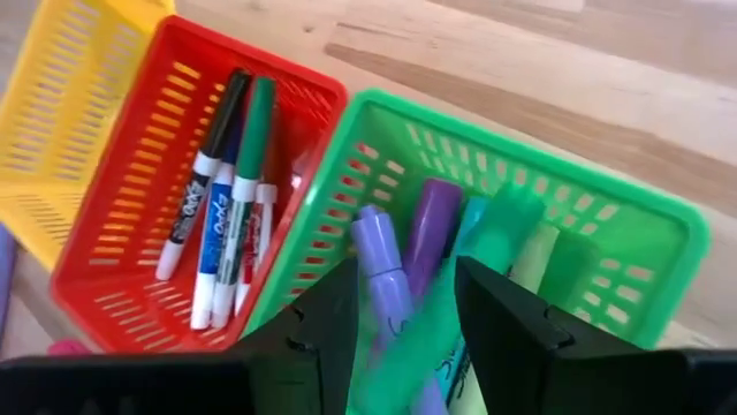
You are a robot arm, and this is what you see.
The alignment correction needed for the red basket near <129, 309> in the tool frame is 13.9 centimeters to the left and 6.2 centimeters down.
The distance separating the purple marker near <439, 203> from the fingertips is 4.6 centimeters.
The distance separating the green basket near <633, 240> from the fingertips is 6.7 centimeters.
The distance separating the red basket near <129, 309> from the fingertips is 16.6 centimeters.
